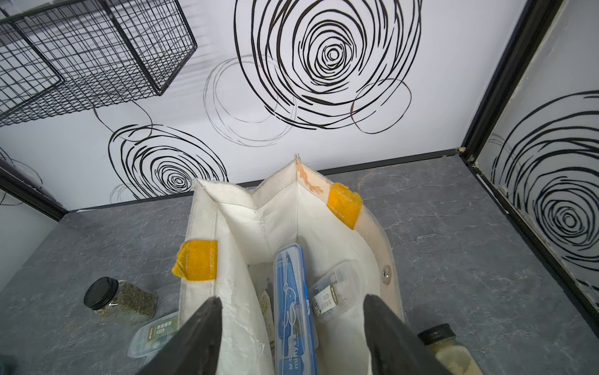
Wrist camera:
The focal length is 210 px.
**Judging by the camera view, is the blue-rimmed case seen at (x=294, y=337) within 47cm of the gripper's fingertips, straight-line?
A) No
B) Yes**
B)

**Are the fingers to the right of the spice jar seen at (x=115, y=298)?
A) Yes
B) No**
A)

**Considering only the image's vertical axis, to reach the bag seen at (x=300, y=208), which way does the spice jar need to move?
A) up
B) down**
A)

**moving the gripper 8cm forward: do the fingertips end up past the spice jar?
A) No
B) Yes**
A)

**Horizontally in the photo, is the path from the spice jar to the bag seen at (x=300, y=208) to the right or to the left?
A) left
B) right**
B)

